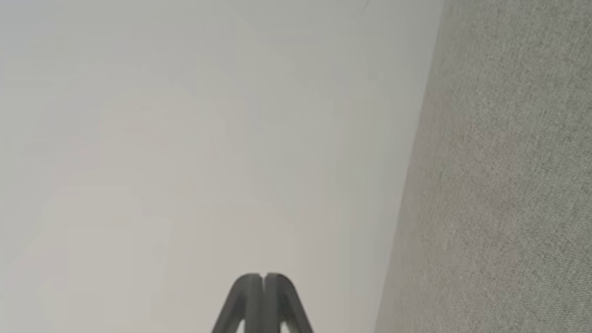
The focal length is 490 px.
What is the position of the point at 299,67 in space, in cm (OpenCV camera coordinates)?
(0.3, -10.6, 54.2)

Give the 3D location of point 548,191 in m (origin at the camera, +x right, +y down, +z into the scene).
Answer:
(0.102, 0.011, 0.207)

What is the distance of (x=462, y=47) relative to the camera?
30.3 centimetres

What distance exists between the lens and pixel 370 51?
1.804 ft

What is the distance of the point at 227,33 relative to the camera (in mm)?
520

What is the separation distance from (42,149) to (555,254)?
1.661ft

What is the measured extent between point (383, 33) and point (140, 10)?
255mm

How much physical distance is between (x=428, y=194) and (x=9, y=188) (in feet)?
1.511

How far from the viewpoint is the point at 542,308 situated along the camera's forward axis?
204mm

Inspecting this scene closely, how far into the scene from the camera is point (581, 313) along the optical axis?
0.600 ft

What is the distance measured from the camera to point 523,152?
0.742ft

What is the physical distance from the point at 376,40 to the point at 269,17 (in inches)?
4.67

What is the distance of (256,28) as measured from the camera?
524 millimetres

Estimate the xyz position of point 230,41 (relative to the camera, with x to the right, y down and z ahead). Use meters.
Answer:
(-0.070, -0.130, 0.523)

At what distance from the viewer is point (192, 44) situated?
1.690ft

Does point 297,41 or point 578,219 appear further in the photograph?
point 297,41

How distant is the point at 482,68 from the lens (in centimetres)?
27.2

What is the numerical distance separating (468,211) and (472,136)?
0.041m

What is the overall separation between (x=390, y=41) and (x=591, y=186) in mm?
394
